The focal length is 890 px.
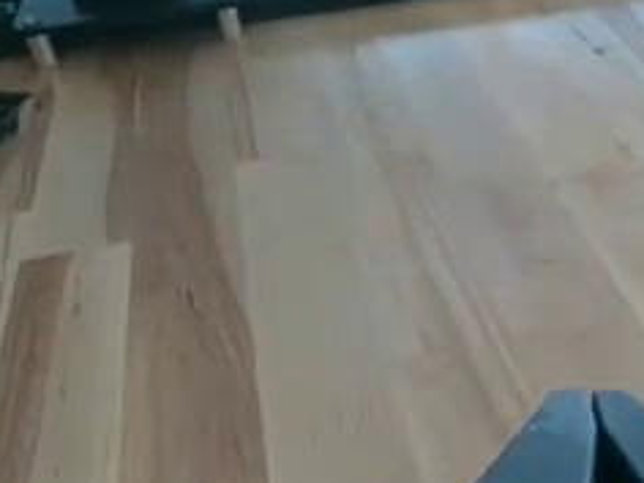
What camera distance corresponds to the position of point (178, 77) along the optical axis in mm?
524

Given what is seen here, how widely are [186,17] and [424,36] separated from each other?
140 millimetres

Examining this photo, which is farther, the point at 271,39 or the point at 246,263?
the point at 271,39

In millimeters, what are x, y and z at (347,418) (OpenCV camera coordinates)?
(9, 57, 289)

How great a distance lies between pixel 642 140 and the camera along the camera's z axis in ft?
1.32

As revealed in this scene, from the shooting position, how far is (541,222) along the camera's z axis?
35.9 centimetres

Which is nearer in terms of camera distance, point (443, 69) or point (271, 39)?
point (443, 69)

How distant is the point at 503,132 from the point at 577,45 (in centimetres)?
11.0

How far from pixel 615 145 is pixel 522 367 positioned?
15.5cm

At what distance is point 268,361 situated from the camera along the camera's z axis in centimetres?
31.8

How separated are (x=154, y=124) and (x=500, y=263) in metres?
0.22

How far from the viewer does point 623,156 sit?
391 millimetres

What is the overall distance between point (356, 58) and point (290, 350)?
0.24m

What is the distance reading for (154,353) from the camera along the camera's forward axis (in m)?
0.33

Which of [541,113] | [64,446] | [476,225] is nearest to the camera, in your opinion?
[64,446]

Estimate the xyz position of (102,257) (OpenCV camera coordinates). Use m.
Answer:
(-0.086, 0.007, 0.386)

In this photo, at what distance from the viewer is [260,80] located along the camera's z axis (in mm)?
508

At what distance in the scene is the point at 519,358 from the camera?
297 mm

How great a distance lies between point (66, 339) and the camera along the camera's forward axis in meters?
0.35

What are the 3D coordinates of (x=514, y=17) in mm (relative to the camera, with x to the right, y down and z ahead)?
(119, -139, 539)

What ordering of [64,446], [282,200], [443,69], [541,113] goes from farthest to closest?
[443,69]
[541,113]
[282,200]
[64,446]

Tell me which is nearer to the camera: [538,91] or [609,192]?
[609,192]

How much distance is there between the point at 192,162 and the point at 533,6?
24.5 cm
